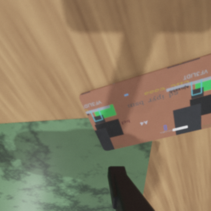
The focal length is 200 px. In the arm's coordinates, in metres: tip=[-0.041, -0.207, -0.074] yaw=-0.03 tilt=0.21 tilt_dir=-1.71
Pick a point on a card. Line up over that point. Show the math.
Card: at (158, 103)
Where the gripper would land: (48, 148)
Offset right in the image ~ 0.071 m
Offset up in the image ~ 0.043 m
Image right, in the arm's axes = (cos(yaw), sin(yaw)) = (cos(-0.03), sin(-0.03)) = (1.000, -0.030)
Image up, in the arm's axes = (-sin(yaw), cos(yaw)) = (0.030, 1.000)
Move = offset right * image right + offset up * image up = 0.071 * (1.000, -0.030) + 0.043 * (0.030, 1.000) = (0.072, 0.041) m
Goal = tip + move = (-0.041, -0.207) + (0.072, 0.041) = (0.031, -0.166) m
Length of the move = sqrt(0.072**2 + 0.041**2) = 0.083 m
Lined up to begin with (within 0.02 m)? 0.083 >= 0.02, so no
